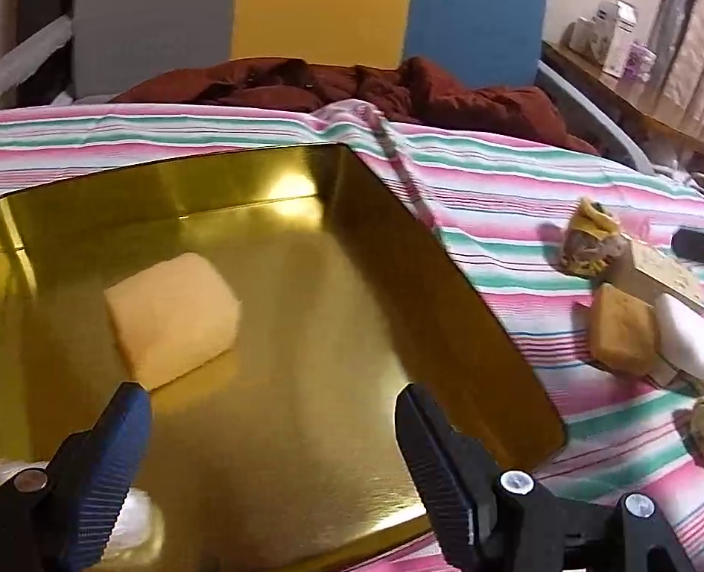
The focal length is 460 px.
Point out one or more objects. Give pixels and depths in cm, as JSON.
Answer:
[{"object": "gold tray", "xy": [468, 313], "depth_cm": 26.2}, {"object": "rust-brown cloth", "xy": [355, 85], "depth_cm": 87.7}, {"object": "pale yellow block", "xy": [174, 316], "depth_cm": 22.5}]

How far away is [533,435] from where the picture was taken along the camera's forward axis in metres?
0.22

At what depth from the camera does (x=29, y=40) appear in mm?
649

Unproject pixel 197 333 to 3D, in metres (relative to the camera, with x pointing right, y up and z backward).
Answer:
(-0.081, -0.026, -0.231)

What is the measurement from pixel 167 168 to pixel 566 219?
0.40 m

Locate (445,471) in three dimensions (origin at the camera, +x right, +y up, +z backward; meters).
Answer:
(0.020, -0.037, -0.087)

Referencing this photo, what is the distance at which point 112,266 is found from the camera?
11.14 inches

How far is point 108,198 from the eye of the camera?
0.947 ft

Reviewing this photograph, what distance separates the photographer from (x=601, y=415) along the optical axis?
284mm

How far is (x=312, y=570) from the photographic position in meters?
0.18

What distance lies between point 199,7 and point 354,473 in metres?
0.95

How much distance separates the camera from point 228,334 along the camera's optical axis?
9.83 inches

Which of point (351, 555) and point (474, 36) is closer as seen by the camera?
point (351, 555)

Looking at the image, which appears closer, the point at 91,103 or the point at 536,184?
the point at 536,184

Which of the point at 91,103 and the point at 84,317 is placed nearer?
the point at 84,317

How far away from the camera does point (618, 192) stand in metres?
0.55

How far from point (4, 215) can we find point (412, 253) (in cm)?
28.3

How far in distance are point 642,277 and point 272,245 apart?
32.2cm
